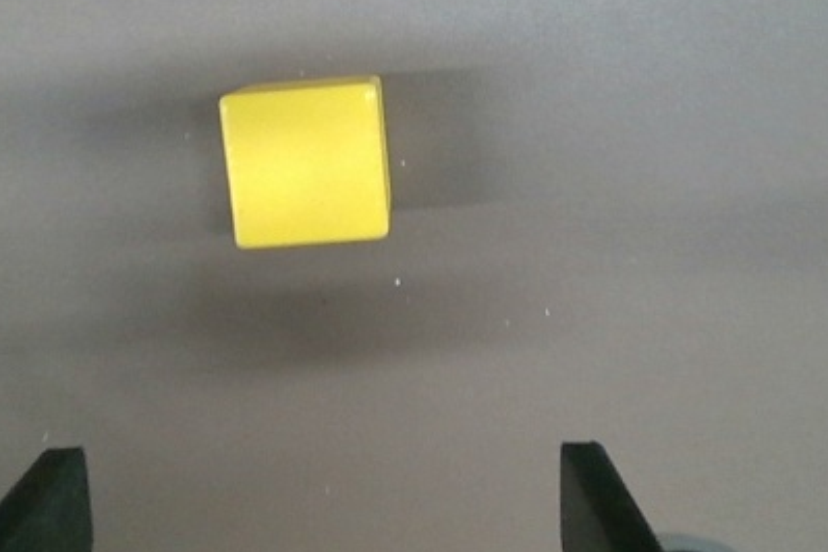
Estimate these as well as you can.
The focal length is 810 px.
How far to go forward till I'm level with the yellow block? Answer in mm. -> 110
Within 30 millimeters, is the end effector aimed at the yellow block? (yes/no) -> No.
